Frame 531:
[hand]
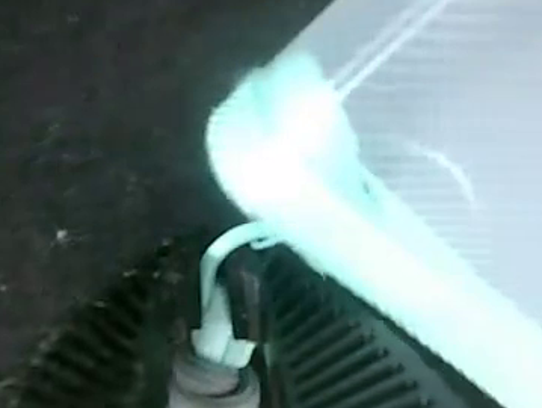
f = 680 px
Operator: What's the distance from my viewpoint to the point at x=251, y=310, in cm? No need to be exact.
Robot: 12 cm
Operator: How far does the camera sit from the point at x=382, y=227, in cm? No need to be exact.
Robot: 11 cm
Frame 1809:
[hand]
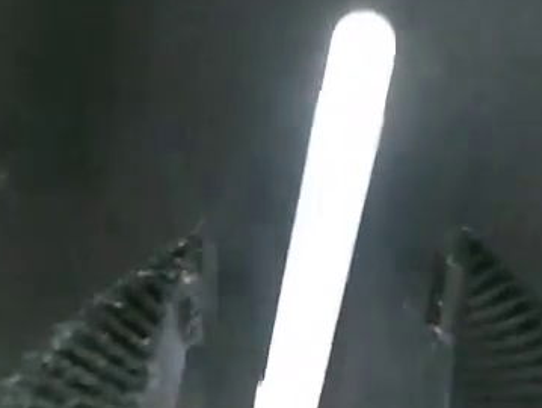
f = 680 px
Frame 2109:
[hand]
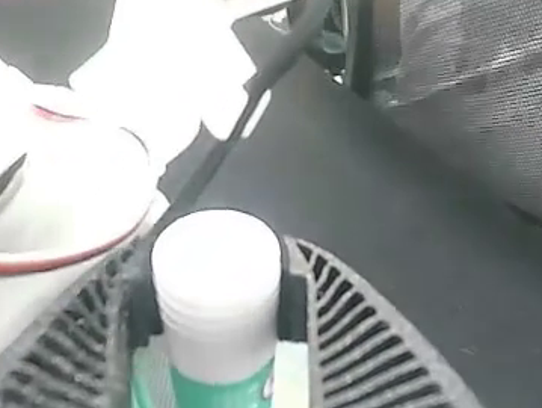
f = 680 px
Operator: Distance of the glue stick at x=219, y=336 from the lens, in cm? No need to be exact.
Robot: 12 cm
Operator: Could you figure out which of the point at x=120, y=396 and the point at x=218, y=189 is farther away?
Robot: the point at x=218, y=189
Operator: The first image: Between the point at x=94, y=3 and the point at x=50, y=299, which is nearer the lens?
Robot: the point at x=94, y=3
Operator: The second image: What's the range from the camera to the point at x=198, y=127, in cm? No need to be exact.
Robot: 13 cm
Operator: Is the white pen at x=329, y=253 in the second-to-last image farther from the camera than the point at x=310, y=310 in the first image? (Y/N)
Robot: Y
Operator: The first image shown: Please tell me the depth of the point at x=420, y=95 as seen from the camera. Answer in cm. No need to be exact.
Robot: 11 cm
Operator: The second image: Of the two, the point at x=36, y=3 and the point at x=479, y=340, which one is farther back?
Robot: the point at x=36, y=3
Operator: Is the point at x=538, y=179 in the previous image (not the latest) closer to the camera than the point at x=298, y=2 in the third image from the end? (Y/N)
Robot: N
